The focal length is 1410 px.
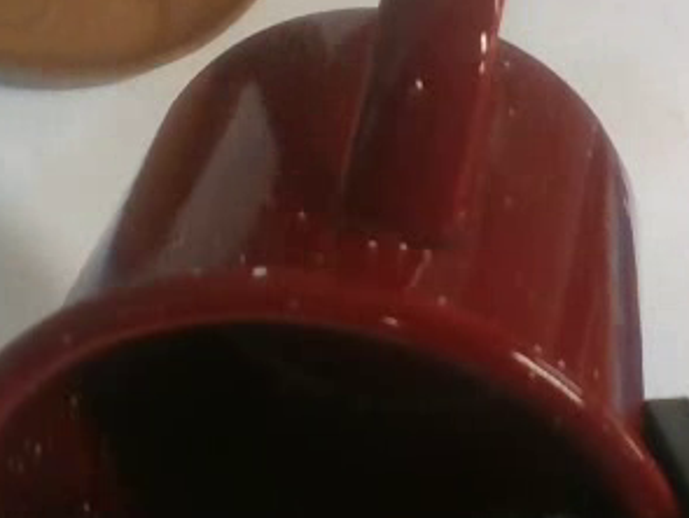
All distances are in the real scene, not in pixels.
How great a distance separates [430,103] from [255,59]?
0.050 meters

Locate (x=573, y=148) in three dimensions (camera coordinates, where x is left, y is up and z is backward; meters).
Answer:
(-0.030, 0.015, -0.185)

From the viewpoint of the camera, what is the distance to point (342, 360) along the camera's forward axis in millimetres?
231

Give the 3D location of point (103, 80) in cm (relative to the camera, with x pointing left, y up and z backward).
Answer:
(6.7, 5.0, -39.3)

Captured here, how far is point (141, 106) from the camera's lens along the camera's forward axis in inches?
15.68

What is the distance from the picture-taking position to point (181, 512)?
0.684ft

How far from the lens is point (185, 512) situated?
0.686ft

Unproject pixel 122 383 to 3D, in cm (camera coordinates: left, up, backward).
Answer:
(3.2, -1.8, -20.6)

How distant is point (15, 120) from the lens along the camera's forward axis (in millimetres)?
382

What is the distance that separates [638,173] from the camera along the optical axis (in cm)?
47.1

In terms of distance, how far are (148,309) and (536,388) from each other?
0.128ft

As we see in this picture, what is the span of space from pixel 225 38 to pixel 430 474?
0.722 ft

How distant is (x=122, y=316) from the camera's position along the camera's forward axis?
0.140m

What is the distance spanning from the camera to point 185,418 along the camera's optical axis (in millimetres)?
217

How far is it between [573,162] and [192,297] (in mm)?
65

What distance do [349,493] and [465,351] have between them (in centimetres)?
8.9

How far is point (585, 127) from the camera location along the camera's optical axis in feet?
0.633

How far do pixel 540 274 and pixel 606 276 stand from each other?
0.018 meters
